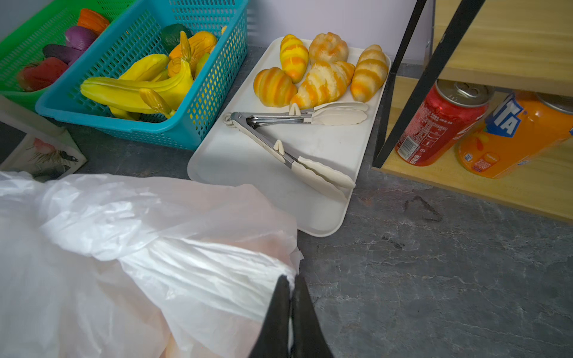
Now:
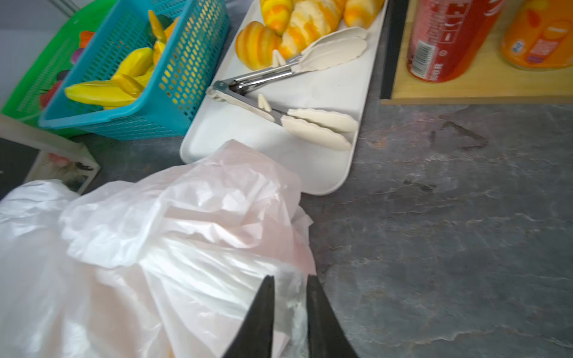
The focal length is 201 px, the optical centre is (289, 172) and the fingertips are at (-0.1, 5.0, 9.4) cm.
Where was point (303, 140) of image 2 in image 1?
[307, 185]
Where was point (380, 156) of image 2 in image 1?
[367, 212]
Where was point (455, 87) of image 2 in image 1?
[425, 171]
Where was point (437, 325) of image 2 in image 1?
[395, 354]
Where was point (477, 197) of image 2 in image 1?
[431, 259]
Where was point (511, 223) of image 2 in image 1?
[450, 283]
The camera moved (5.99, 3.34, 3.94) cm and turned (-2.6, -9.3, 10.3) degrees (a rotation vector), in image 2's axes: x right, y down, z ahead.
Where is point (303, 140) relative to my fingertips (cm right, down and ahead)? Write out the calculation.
Match in image 1: (307, 185)
Lens distortion: small
With the camera's turn undone = (307, 185) rotated by (2.6, 9.3, -10.3) degrees = (342, 170)
Parallax in x = 342 - 303 = 39 px
Pixels from centre = 342 - 289 = 53 px
Depth = (focal length · move right - pixels from centre · move ahead) / parallax = (201 · 5.99 - 53 · 3.94) / 39 = (1203.99 - 208.82) / 39 = 995.17 / 39 = 25.5 cm
Right of the camera ≈ 1.8 cm
Down from the camera ≈ -3.8 cm
From the fingertips = (right, down, depth) - fingertips = (1.8, -3.8, 25.5) - (-0.1, 5.0, 9.4) = (1.9, -8.8, 16.1) cm
Would closing now pinch that exact spot? no
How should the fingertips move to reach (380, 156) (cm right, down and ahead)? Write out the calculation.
Match in image 1: (367, 212)
Lens distortion: small
With the camera's turn undone = (367, 212) rotated by (2.6, 9.3, -10.3) degrees = (412, 187)
Parallax in x = 412 - 380 = 32 px
Pixels from centre = 412 - 289 = 123 px
Depth = (focal length · move right - pixels from centre · move ahead) / parallax = (201 · 5.99 - 123 · 3.94) / 32 = (1203.99 - 484.62) / 32 = 719.37 / 32 = 22.5 cm
Right of the camera = (x - centre x) · depth / focal length = (380 - 289) · 22.5 / 201 = 10.2 cm
Down from the camera = (y - centre y) · depth / focal length = (156 - 172) · 22.5 / 201 = -1.8 cm
From the fingertips = (right, down, depth) - fingertips = (10.2, -1.8, 22.5) - (-0.1, 5.0, 9.4) = (10.3, -6.8, 13.1) cm
Would closing now pinch that exact spot? no
